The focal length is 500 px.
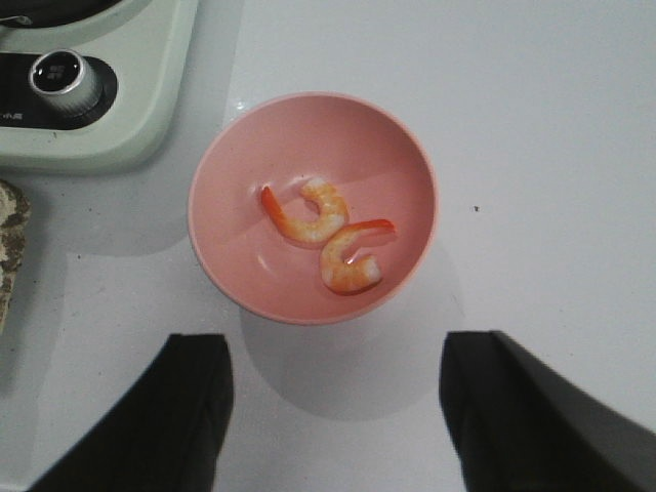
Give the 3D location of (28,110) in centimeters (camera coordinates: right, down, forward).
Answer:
(-17.3, -7.2, 29.7)

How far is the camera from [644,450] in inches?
2.81

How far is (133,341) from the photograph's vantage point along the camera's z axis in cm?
30.9

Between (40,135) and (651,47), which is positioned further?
(651,47)

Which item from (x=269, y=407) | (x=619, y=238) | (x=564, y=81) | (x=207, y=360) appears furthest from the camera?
(x=564, y=81)

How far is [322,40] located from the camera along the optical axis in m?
0.378

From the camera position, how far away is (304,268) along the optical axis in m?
0.309

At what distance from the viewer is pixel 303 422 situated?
0.288 m

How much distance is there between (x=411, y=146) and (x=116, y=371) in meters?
0.218

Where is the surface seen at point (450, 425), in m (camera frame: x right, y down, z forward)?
(0.027, 0.041, 0.107)

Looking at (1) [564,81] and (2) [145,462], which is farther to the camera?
(1) [564,81]

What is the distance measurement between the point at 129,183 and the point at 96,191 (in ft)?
0.073

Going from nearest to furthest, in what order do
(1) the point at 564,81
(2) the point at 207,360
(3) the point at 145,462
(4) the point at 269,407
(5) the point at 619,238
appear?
(3) the point at 145,462
(2) the point at 207,360
(4) the point at 269,407
(5) the point at 619,238
(1) the point at 564,81

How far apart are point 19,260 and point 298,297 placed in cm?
16.3

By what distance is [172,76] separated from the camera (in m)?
0.310

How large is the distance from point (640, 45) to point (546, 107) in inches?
3.44

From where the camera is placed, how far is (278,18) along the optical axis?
387mm

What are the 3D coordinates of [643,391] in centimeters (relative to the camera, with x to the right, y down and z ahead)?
(17.8, 8.8, 28.4)

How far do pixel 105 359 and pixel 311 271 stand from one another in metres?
0.135

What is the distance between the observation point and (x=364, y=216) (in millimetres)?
315

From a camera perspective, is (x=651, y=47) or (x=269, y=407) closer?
(x=269, y=407)

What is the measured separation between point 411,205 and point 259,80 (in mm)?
157

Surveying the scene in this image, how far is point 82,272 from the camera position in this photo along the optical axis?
0.326 metres
